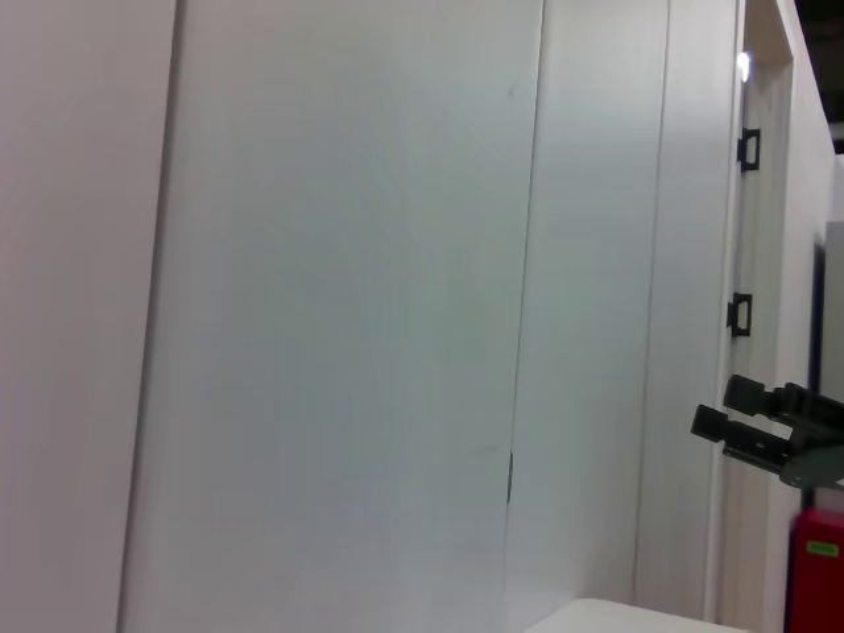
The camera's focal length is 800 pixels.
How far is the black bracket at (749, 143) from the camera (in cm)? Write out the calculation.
True size ≈ 6.8 cm
Opposite edges: (749, 128), (749, 170)
Apparent size = 170 − 128 = 42 px
Depth = focal length × true size ÷ apparent size = 800 × 6.8 ÷ 42 = 129.5 cm
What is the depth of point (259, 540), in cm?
41.0
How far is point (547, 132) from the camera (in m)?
0.659
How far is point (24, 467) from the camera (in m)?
0.299
